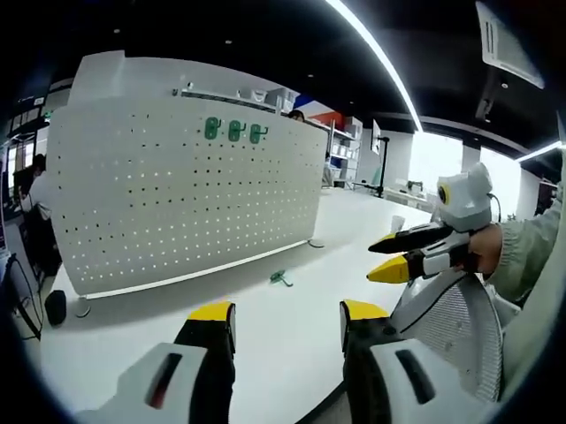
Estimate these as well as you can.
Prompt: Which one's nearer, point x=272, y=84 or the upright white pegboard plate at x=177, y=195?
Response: upright white pegboard plate at x=177, y=195

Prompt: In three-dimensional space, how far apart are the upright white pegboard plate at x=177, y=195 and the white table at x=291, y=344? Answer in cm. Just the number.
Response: 32.3

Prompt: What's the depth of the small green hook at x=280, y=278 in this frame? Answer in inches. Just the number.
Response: 16.2

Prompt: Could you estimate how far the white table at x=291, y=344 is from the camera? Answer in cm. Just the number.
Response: 24.3

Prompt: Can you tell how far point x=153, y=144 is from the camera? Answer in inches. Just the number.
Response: 9.5

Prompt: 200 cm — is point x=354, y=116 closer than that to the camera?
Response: no

